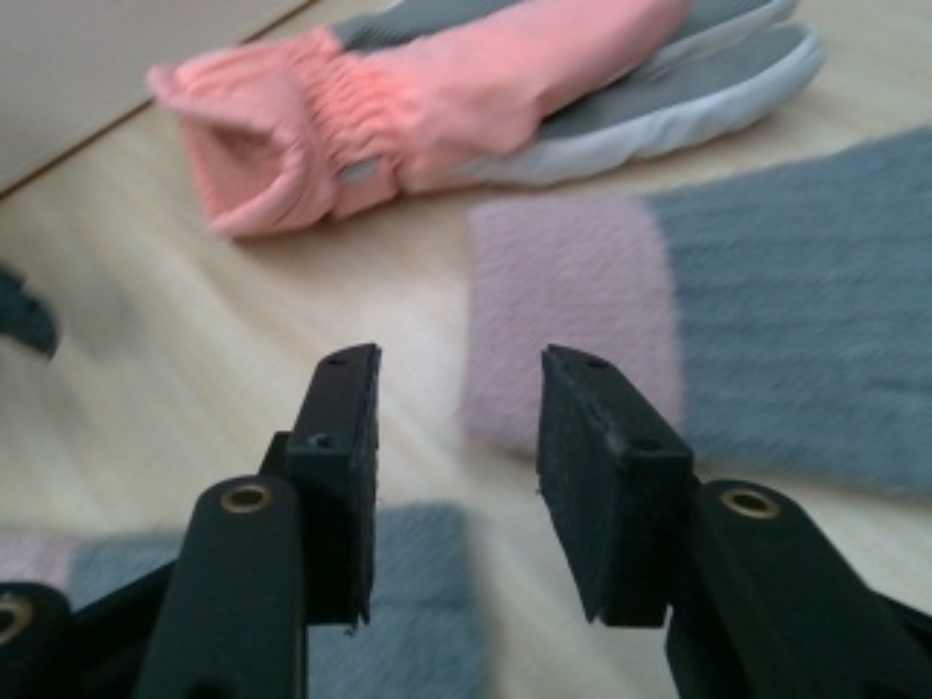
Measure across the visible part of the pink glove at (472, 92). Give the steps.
Physical size ≈ 15.6 cm
Opposite edges: (189, 154), (650, 54)
Apparent size = sqrt((650 - 189)^2 + (154 - 54)^2) = 472 px
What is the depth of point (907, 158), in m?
0.188
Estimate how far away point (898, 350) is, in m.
0.156
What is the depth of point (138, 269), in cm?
22.7
